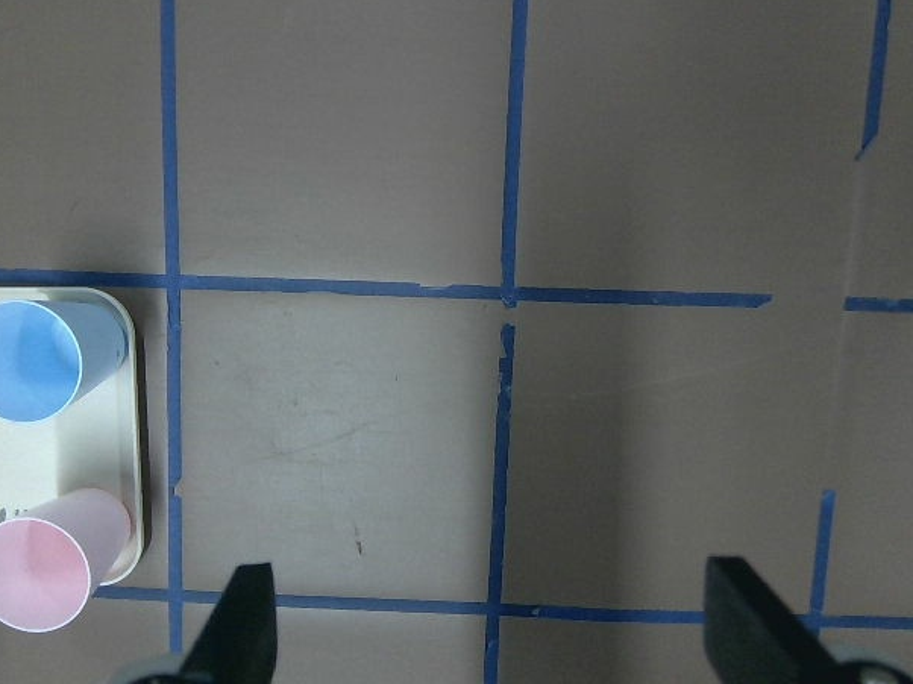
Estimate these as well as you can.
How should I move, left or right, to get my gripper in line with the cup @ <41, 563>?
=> Left.
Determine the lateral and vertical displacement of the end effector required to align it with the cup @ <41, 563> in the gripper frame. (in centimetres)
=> 27.9 centimetres left; 14.1 centimetres down.
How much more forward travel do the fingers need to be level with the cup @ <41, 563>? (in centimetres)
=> Approximately 29.9 centimetres.
